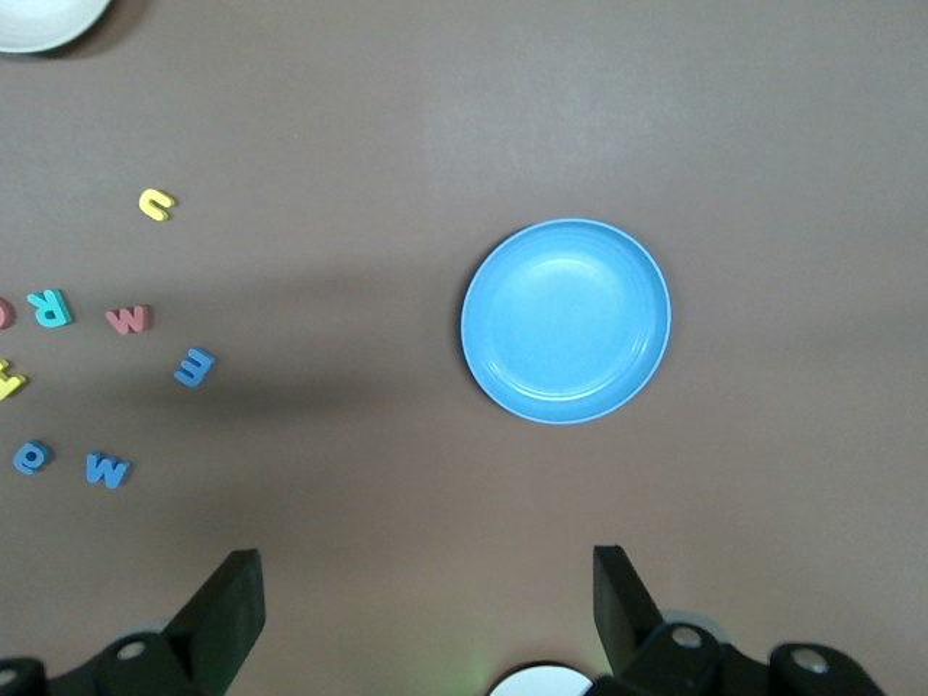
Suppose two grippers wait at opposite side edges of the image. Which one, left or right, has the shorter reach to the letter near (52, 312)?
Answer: Left
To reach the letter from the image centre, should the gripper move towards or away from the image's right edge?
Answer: Away from
